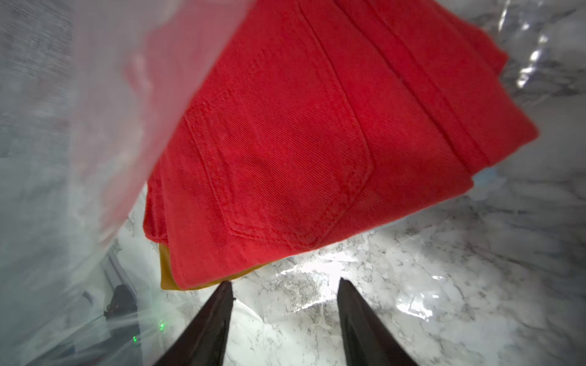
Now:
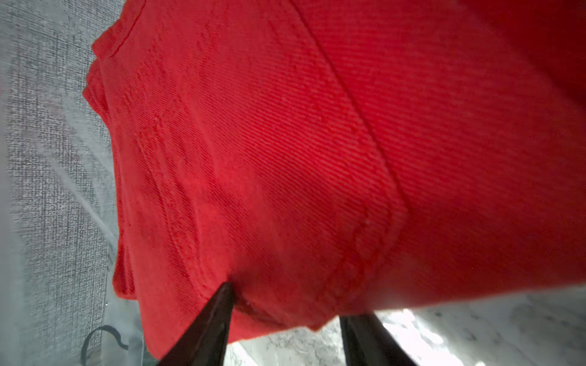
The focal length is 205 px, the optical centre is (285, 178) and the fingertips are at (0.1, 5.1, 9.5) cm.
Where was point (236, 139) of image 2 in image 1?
[281, 125]
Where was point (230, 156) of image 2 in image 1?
[272, 136]
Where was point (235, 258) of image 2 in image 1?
[265, 200]
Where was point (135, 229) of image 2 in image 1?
[175, 183]
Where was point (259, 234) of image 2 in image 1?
[286, 183]
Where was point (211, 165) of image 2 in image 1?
[251, 140]
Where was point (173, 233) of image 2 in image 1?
[213, 186]
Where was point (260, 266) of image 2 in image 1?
[284, 203]
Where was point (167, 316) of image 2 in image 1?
[199, 246]
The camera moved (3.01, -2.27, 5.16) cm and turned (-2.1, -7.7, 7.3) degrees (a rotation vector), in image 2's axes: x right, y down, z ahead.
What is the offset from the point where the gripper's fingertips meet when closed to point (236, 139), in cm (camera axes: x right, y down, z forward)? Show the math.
In image 1: (281, 125)
Lens distortion: small
Without the rotation = (281, 125) rotated by (2.1, 7.7, -7.3) degrees = (301, 116)
Shift in x = 301 − 236 = 65 px
Pixels from centre = 301 − 285 = 16 px
Depth = (focal length × move right − pixels from centre × move ahead) / shift = (205 × 3.01 − 16 × 5.16) / 65 = (617.05 − 82.56) / 65 = 534.49 / 65 = 8.2 cm
Right of the camera ≈ -2.0 cm
Down from the camera ≈ -1.4 cm
Offset = (right, down, depth) − fingertips = (-2.0, -1.4, 8.2) − (0.1, 5.1, 9.5) = (-2.1, -6.5, -1.3) cm
Between the fingers? no
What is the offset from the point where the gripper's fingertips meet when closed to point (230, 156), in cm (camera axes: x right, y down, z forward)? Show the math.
In image 1: (272, 136)
Lens distortion: small
Without the rotation = (272, 136) rotated by (2.1, 7.7, -7.3) degrees = (294, 128)
Shift in x = 294 − 230 = 64 px
Pixels from centre = 294 − 285 = 9 px
Depth = (focal length × move right − pixels from centre × move ahead) / shift = (205 × 3.01 − 9 × 5.16) / 64 = (617.05 − 46.44) / 64 = 570.61 / 64 = 8.9 cm
Right of the camera = (x − centre x) × depth / focal length = (230 − 285) × 8.9 / 205 = -2.4 cm
Down from the camera = (y − centre y) × depth / focal length = (156 − 178) × 8.9 / 205 = -1.0 cm
Offset = (right, down, depth) − fingertips = (-2.4, -1.0, 8.9) − (0.1, 5.1, 9.5) = (-2.5, -6.1, -0.6) cm
Between the fingers? no
